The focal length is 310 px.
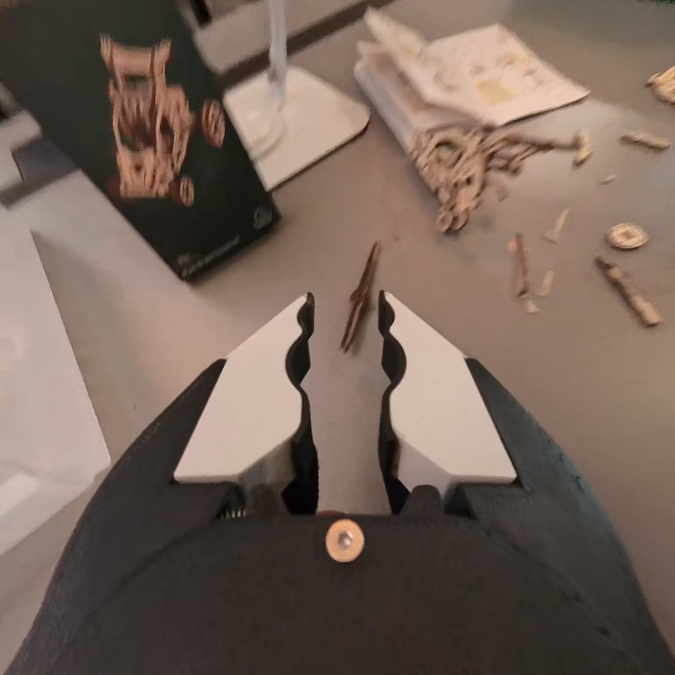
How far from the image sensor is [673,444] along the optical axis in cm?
15.6

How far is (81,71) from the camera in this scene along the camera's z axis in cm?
15.2

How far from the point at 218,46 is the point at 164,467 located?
56.1 centimetres

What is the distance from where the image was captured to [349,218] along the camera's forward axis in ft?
0.829

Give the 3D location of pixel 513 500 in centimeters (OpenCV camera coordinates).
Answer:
(3.4, 3.1, 5.8)

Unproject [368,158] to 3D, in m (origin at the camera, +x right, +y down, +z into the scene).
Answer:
(0.030, -0.167, 0.279)

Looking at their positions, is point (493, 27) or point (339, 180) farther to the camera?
point (493, 27)

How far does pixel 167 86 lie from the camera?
17.0 centimetres

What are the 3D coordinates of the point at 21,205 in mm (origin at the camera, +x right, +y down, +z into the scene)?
(-322, -136, 321)

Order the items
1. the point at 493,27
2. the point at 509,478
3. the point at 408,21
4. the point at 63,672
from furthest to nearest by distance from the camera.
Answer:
the point at 408,21, the point at 493,27, the point at 509,478, the point at 63,672

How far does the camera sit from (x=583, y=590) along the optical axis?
0.154ft

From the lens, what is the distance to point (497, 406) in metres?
0.077

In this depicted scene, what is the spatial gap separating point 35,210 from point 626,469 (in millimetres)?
517

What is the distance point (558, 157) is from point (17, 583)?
0.465 metres

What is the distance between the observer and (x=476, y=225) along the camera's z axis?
0.758 ft

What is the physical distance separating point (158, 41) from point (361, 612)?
0.245 m

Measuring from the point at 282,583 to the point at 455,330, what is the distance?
181 mm

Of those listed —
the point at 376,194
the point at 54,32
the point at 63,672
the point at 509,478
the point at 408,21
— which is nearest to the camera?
the point at 63,672

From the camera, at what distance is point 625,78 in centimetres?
27.5

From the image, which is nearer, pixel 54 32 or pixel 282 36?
pixel 54 32

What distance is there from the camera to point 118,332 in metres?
0.237

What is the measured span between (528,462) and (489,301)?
162 millimetres

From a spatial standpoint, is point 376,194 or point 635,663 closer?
point 635,663
